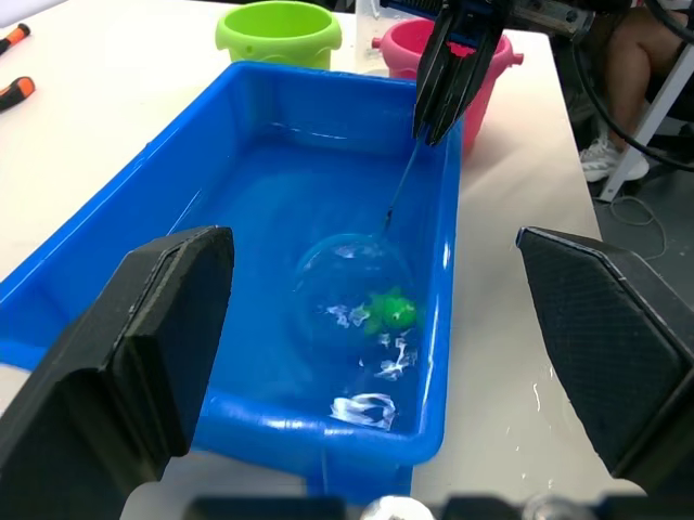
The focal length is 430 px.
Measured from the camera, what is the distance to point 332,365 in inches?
8.76

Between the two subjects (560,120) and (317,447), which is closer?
(317,447)

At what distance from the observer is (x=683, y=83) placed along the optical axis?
1.10 m

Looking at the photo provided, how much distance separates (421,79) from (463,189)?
14.2 cm

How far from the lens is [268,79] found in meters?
0.34

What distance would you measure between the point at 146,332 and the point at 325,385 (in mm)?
169

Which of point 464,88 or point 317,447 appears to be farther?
point 464,88

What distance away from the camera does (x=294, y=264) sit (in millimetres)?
267

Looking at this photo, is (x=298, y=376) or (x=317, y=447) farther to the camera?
(x=298, y=376)

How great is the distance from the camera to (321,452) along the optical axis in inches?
5.93

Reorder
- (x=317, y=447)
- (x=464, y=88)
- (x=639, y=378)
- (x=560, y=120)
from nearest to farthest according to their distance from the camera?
1. (x=639, y=378)
2. (x=317, y=447)
3. (x=464, y=88)
4. (x=560, y=120)

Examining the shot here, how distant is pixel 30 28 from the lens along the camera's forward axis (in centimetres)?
60.2

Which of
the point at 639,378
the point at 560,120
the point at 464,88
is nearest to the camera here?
the point at 639,378

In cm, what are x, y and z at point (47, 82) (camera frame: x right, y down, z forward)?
(-35.1, -20.8, 49.0)

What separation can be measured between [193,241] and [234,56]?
337 mm

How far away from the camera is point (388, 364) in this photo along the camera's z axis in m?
0.22

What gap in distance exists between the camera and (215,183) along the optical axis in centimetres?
32.0

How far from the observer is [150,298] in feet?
0.20

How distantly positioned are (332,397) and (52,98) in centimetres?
47.9

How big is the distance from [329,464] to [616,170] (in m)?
1.51

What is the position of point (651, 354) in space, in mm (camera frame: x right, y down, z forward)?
(43, 13, 59)

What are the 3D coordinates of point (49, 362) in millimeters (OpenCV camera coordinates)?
(-38, 13, 54)

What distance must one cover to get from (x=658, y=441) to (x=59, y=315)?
9.34 inches
